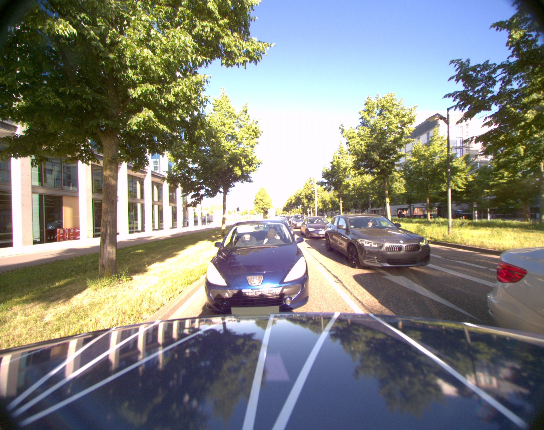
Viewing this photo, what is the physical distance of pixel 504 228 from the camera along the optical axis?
47.1ft

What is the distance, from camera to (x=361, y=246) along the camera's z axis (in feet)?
16.4

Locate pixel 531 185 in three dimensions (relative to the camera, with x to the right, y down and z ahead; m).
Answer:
(29.01, -3.54, 21.45)

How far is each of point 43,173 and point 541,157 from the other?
3591 cm

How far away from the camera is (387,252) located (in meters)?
4.47

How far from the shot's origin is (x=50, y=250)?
33.7ft

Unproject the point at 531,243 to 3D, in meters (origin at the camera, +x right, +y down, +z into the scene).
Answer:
(9.68, 0.97, 7.15)

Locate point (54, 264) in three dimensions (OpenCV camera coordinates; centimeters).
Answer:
(-843, 181, 736)

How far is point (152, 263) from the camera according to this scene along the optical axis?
7043 mm

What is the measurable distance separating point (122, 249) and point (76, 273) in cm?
530

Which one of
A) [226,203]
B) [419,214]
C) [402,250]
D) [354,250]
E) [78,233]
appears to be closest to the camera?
[402,250]

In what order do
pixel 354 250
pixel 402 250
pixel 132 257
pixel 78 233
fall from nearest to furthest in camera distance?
pixel 402 250, pixel 354 250, pixel 132 257, pixel 78 233

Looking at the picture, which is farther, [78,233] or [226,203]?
[78,233]

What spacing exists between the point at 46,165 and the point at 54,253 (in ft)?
23.2

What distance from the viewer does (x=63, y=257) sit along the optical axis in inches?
342

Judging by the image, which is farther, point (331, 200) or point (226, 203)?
point (331, 200)

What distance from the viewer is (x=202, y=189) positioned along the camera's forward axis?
13556 millimetres

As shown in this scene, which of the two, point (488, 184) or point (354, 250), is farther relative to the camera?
point (488, 184)

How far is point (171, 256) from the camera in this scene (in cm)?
815

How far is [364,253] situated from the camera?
4.82 meters

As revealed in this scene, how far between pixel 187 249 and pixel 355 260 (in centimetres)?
801

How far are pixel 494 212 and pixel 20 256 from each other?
258 feet

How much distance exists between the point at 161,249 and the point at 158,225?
23.3m
